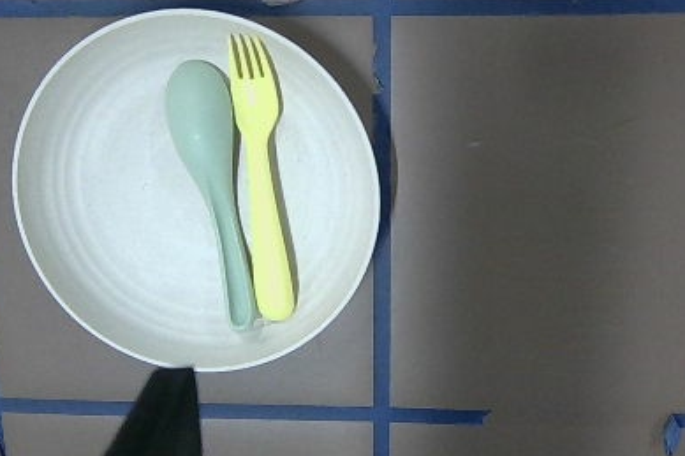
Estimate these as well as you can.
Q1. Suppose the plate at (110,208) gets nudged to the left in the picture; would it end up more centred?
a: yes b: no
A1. b

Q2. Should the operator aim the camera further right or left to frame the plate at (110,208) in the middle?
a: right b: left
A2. b

